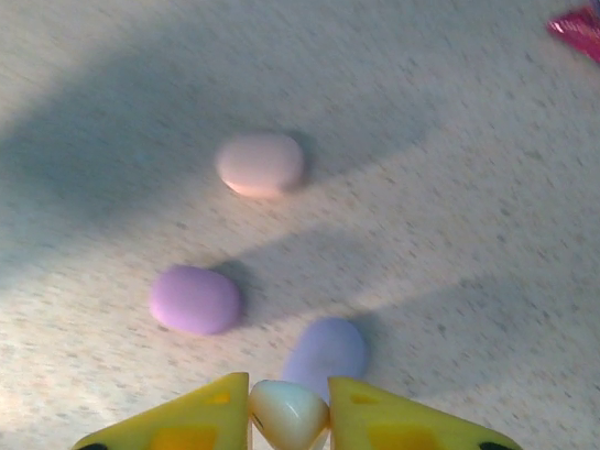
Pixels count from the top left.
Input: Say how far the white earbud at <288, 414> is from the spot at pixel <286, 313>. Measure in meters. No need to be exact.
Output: It's about 0.20 m.
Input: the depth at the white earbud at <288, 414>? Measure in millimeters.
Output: The camera is 84 mm from the white earbud at <288, 414>.
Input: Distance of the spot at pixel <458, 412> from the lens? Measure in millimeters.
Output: I'd say 244 mm.
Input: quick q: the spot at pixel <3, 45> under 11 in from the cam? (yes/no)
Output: No.
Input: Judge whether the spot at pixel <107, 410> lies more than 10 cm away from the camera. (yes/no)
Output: Yes.
